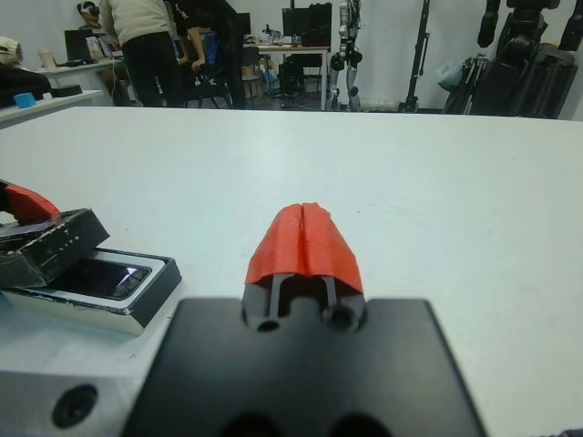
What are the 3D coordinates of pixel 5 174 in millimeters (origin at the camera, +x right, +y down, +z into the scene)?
(-444, -93, 394)

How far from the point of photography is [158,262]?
18.3cm

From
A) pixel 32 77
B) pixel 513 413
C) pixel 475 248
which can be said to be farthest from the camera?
pixel 32 77

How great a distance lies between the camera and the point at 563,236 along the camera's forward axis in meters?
0.235

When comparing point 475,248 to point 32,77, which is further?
point 32,77

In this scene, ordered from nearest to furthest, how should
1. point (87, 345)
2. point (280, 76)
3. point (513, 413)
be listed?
1. point (513, 413)
2. point (87, 345)
3. point (280, 76)

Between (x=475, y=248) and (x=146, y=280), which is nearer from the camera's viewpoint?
(x=146, y=280)

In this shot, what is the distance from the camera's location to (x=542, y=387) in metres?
0.129

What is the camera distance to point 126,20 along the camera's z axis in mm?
1444

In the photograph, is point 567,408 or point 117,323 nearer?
point 567,408

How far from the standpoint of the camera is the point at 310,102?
2693 mm

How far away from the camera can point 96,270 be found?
0.181 meters

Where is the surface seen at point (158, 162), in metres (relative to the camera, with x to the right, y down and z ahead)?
(-0.220, -0.113, 0.420)

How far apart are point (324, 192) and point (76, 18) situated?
10.181 feet

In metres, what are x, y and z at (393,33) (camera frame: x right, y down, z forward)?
(0.653, -1.429, 1.901)

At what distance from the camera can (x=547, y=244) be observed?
0.226m

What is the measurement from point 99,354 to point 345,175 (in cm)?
30.7

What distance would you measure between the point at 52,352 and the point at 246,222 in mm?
165

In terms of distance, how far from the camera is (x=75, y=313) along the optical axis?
0.539 ft

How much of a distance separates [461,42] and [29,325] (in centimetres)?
246.4

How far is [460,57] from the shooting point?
184.0cm
